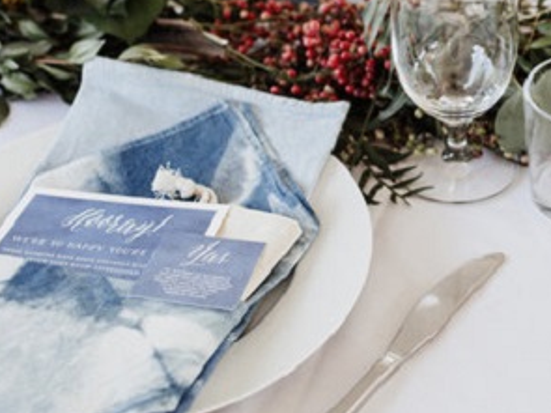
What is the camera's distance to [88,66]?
3.27ft

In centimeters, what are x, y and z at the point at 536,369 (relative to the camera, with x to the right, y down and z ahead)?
(17, 10, 79)

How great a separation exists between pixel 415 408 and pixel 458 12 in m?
0.28

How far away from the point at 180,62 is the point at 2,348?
334 mm

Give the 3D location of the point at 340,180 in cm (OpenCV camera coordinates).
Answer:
(5, -2, 91)

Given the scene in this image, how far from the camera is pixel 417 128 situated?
99 centimetres

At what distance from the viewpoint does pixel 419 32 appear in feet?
2.87

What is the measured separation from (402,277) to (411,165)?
0.12 meters

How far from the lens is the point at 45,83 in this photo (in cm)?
108

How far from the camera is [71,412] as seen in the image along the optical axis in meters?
0.73

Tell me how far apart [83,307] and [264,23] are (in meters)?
0.32

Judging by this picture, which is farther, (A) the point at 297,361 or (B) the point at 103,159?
(B) the point at 103,159

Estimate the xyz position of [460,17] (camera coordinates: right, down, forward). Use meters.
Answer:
(0.13, -0.13, 0.87)

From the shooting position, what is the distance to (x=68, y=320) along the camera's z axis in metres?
0.79

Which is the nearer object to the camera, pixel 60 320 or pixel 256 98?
pixel 60 320

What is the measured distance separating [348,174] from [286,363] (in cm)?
19

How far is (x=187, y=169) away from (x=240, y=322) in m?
0.17

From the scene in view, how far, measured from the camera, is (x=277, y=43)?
1.02 metres

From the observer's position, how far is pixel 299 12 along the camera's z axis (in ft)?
3.33

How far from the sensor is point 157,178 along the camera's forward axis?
903 mm
